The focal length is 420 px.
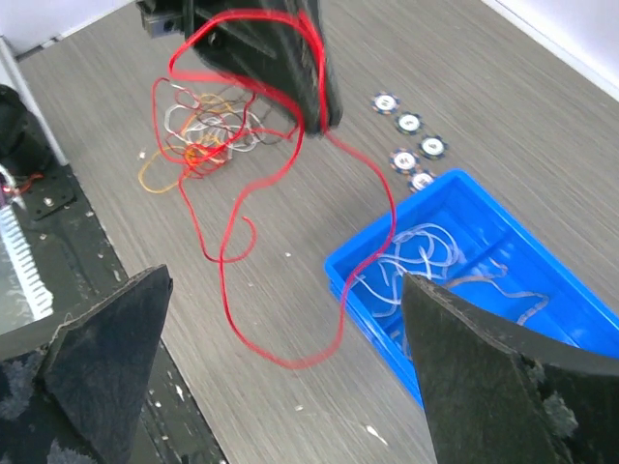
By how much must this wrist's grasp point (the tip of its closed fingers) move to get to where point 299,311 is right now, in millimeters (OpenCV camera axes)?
(-3, 81, 369)

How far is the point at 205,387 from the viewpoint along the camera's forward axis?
0.49 m

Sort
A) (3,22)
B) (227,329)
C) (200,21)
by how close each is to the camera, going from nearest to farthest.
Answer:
(200,21)
(227,329)
(3,22)

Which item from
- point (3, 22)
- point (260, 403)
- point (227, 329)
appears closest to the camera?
point (260, 403)

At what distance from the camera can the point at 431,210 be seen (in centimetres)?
53.0

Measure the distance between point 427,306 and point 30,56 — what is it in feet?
2.84

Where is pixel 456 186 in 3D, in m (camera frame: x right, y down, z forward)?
(0.172, -0.054, 0.495)

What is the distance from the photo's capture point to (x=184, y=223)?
0.57m

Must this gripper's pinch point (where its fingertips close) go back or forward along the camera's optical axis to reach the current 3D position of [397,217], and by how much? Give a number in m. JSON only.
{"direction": "forward", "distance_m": 0.322}

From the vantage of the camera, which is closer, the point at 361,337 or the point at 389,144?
the point at 361,337

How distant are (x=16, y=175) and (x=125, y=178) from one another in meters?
0.15

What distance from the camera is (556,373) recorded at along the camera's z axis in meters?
0.07

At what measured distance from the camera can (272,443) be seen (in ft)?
1.52

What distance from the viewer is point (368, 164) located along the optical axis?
0.59 metres

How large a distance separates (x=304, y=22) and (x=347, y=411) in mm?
416

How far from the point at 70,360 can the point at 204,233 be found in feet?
1.62

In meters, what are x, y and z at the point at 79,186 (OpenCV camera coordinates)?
(-0.342, -0.068, 0.605)

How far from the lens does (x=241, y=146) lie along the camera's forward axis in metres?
0.62

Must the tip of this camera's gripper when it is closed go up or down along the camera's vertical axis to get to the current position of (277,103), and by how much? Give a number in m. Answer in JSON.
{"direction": "up", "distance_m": 0.078}

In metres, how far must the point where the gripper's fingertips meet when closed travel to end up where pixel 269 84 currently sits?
0.10

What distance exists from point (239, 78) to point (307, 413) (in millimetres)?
391

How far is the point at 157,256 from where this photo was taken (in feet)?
1.83

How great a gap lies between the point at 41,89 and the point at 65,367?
778 mm

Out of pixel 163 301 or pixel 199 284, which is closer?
pixel 163 301

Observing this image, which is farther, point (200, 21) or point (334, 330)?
point (334, 330)

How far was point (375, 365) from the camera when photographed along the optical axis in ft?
1.60

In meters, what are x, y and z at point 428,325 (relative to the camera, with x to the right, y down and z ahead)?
(0.034, 0.027, 0.122)
